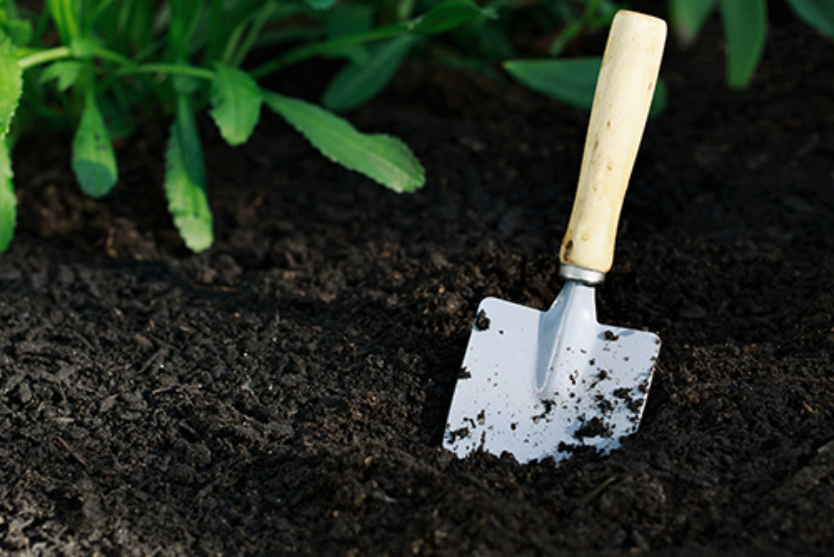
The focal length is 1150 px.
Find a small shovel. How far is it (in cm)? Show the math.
Location: (567, 339)
Opposite edges: (524, 459), (651, 19)
Size in the image = √((651 - 524)² + (459 - 19)²) = 458 px
Real size ≈ 20.1 cm
Depth = focal length · real size / size in the image = 1150 · 20.1 / 458 = 50.5 cm
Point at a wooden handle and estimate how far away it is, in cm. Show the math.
Location: (612, 137)
Opposite edges: (582, 267), (639, 14)
Size in the image = √((639 - 582)² + (267 - 14)²) = 259 px
Real size ≈ 11.2 cm
Depth = focal length · real size / size in the image = 1150 · 11.2 / 259 = 49.7 cm
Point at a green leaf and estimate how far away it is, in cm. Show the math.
Location: (569, 80)
Opposite edges: (504, 67), (664, 100)
Size in the image = √((664 - 504)² + (100 - 67)²) = 163 px
Real size ≈ 9.3 cm
Depth = focal length · real size / size in the image = 1150 · 9.3 / 163 = 65.6 cm
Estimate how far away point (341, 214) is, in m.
0.636
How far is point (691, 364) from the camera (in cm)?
51.4
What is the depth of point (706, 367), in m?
0.510
